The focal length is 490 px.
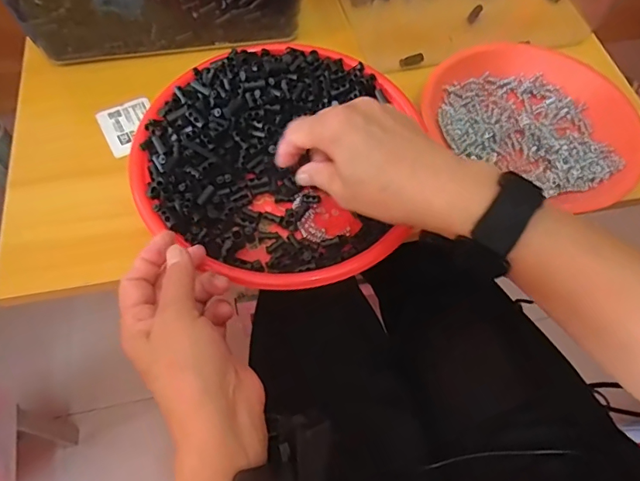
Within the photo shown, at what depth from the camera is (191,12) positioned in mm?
456

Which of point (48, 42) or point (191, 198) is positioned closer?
point (191, 198)

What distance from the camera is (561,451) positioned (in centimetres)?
38.2

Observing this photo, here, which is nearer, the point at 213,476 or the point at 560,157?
the point at 213,476

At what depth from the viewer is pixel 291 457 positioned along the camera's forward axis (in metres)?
0.287

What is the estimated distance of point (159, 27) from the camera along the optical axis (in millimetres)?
461

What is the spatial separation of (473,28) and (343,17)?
0.464 ft

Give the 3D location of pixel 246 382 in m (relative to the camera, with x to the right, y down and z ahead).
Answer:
(-0.042, 0.080, 0.276)

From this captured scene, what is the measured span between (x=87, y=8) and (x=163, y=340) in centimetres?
33.4

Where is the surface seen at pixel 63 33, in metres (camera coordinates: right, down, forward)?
(-0.236, -0.190, 0.449)

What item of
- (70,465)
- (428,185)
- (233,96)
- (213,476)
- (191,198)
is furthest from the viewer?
(70,465)

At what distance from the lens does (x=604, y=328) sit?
0.260 meters

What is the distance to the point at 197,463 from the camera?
0.245m

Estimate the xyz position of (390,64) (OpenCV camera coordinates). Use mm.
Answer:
(72, -179, 497)

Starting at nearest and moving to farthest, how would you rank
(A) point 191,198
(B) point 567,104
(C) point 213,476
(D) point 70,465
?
(C) point 213,476 → (A) point 191,198 → (B) point 567,104 → (D) point 70,465

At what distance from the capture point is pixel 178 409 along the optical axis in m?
0.250

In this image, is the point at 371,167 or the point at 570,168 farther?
the point at 570,168

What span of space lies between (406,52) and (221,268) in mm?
304

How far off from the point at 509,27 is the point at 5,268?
54.3 centimetres

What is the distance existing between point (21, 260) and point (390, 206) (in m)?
0.296

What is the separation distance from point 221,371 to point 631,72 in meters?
1.542

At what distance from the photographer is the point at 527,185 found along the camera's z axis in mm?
282

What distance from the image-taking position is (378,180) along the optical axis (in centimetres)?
29.5
